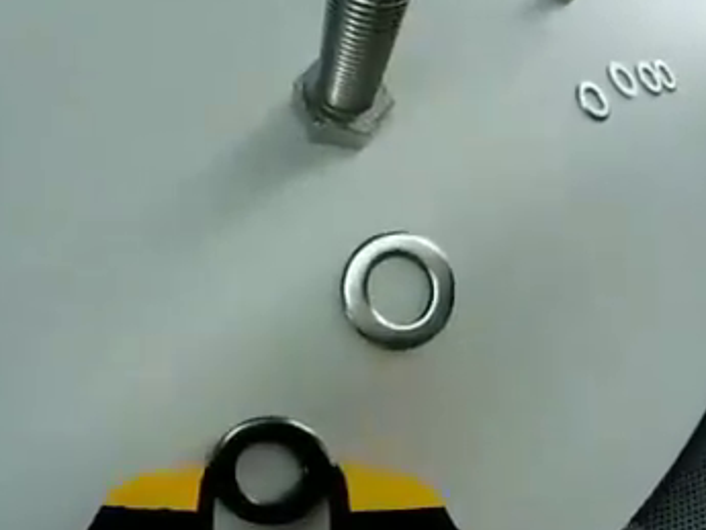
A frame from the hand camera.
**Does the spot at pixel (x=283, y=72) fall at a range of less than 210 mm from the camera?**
yes

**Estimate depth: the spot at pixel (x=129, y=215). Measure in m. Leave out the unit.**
0.13

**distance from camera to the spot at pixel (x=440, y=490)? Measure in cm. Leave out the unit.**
13

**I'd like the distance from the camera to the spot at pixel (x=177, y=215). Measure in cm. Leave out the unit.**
13

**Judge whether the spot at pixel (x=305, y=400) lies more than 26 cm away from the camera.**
no

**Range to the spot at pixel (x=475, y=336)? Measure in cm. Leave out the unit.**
14

